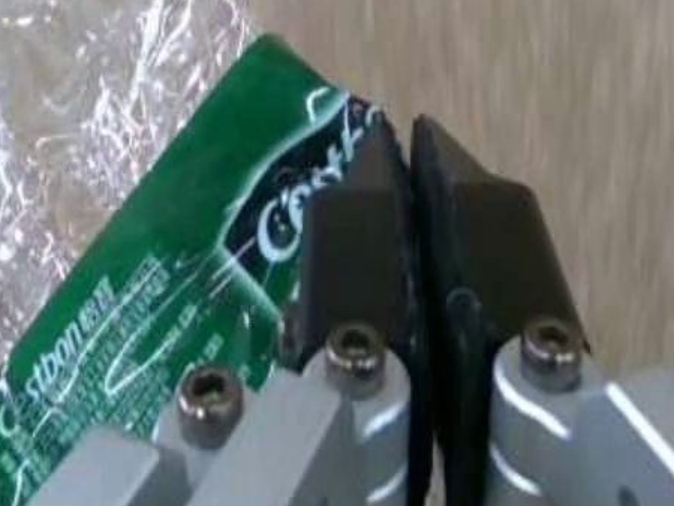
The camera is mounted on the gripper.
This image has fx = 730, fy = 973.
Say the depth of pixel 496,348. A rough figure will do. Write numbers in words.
ninety-seven millimetres
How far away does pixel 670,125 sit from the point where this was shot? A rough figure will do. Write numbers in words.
two hundred twenty-one millimetres
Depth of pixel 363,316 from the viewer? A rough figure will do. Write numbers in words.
ninety-nine millimetres
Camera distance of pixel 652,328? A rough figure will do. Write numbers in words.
two hundred millimetres
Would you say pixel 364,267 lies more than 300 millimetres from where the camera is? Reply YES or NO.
NO
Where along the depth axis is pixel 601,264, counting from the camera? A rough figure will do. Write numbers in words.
two hundred eight millimetres
